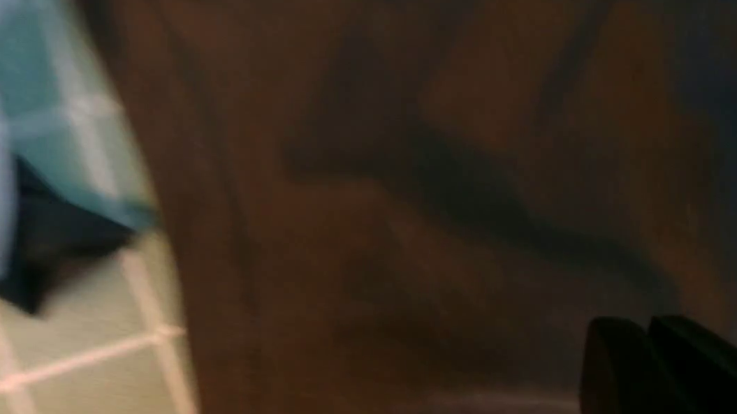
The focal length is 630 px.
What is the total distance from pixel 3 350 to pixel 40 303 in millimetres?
18

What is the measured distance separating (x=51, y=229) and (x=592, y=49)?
6.41 inches

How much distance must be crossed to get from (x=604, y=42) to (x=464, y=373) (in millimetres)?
112

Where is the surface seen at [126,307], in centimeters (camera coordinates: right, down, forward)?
(-7.3, 3.0, 19.4)

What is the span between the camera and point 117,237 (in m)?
0.19

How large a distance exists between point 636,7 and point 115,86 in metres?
0.15

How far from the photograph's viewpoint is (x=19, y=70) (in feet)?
0.59

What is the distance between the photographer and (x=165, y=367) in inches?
7.78

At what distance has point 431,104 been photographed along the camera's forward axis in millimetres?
184

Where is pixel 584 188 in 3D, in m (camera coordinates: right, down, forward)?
(0.067, -0.006, 0.193)

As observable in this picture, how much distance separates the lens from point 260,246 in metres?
0.19

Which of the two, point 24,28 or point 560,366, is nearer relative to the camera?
point 24,28

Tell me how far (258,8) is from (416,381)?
0.12 metres

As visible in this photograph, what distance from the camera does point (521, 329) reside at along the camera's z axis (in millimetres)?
204

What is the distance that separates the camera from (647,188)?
197 millimetres

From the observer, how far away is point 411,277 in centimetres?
19.5

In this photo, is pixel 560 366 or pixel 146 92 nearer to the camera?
pixel 146 92

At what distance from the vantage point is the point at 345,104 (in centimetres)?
18.2

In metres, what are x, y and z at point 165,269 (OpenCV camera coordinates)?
(-0.060, 0.019, 0.191)

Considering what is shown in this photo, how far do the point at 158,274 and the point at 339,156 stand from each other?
2.55 inches
